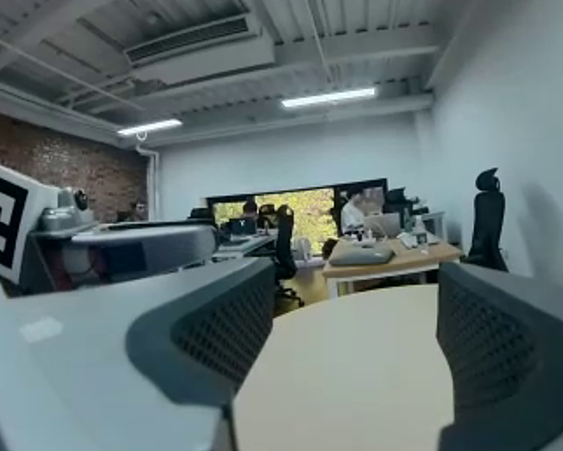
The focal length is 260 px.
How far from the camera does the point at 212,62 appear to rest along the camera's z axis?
235.1 centimetres

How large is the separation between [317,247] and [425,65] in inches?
135.09

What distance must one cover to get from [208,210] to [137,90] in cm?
248.2

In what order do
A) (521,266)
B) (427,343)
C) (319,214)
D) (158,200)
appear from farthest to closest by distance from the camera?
(158,200)
(319,214)
(521,266)
(427,343)

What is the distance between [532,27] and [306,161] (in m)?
3.76

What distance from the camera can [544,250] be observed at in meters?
1.31

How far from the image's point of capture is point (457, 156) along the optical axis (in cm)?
259.0

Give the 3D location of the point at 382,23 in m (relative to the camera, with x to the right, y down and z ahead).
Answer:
(0.965, -2.051, 2.043)

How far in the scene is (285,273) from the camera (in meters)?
2.97

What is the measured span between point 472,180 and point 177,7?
11.203 feet

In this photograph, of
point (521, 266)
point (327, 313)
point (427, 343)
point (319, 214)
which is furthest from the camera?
point (319, 214)

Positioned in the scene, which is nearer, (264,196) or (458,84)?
(458,84)

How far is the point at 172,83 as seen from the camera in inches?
110.98

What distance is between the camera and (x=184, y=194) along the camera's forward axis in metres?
5.24

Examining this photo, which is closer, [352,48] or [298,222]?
[352,48]

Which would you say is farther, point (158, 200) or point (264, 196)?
point (158, 200)

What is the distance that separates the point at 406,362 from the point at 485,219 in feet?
5.10

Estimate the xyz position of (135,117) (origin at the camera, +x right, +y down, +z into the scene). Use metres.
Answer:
(-2.868, -1.823, 4.702)

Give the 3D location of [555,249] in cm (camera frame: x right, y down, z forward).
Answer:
(168.3, 30.7, 119.2)

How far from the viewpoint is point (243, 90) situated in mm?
3813

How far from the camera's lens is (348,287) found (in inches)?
99.01

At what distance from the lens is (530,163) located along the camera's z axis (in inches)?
49.36

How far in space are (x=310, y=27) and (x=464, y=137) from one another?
2067 mm
